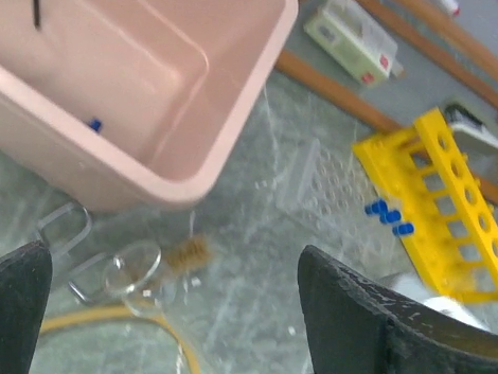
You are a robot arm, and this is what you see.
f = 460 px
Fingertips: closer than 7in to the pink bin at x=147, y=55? no
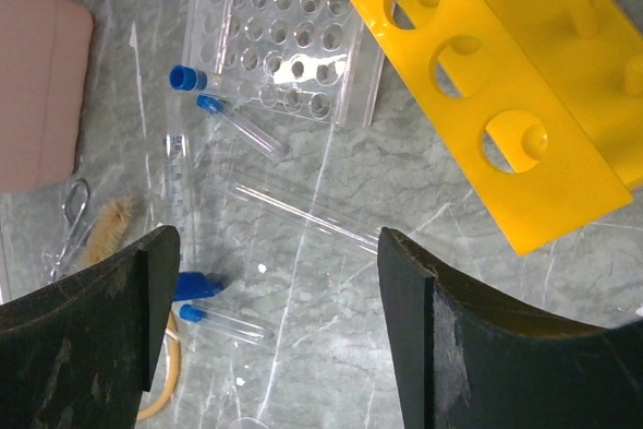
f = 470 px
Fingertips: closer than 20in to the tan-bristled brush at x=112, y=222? yes
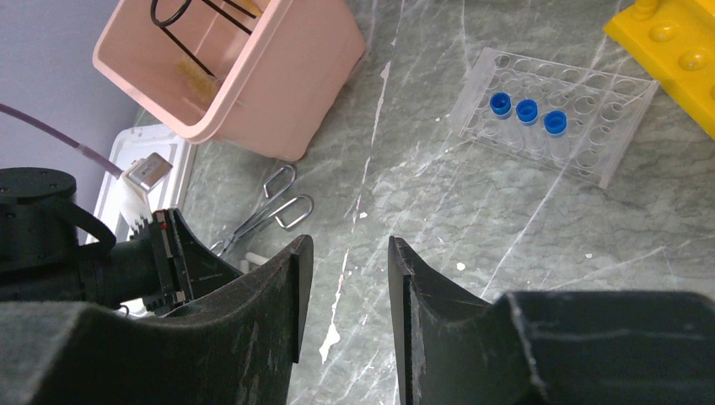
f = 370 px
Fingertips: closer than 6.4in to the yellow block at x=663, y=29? no
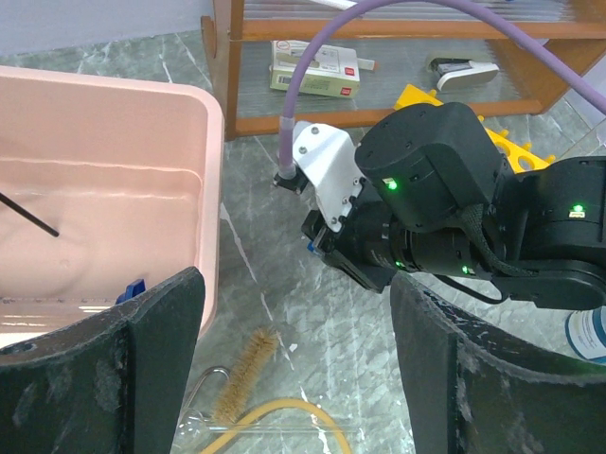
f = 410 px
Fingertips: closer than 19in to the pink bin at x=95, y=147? yes
